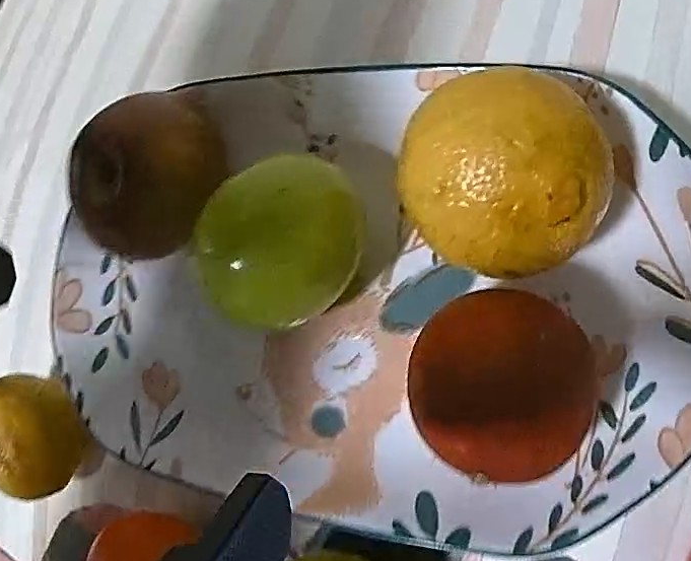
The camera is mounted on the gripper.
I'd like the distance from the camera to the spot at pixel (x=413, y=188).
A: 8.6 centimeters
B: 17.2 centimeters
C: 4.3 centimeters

B

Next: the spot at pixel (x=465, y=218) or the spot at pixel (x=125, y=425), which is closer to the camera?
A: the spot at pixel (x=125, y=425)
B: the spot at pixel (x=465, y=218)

B

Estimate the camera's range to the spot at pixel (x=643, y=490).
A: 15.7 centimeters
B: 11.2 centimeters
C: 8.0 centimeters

A

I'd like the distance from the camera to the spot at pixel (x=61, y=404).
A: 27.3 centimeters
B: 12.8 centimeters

A

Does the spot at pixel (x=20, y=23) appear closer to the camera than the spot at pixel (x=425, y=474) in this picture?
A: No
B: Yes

A

